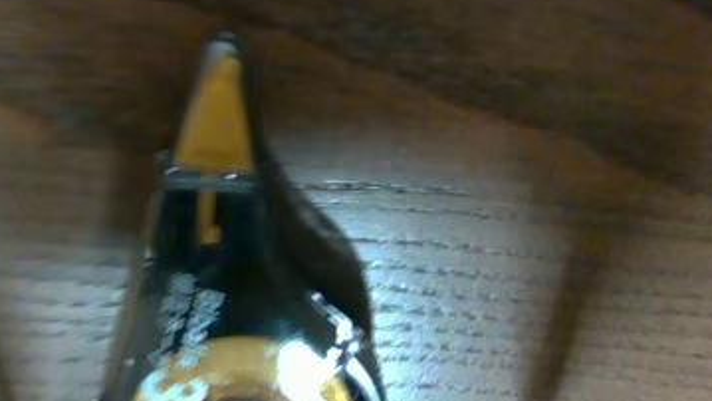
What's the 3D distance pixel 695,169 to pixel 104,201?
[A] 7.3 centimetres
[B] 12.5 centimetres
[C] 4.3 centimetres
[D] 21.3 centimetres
A
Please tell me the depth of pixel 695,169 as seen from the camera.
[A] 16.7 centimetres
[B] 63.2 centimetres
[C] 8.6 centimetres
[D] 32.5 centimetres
C
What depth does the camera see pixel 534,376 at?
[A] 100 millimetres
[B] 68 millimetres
A
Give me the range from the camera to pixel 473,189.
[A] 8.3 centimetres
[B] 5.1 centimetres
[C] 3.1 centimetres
A
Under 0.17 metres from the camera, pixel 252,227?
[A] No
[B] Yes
B
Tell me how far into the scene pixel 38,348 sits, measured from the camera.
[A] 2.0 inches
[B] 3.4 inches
B
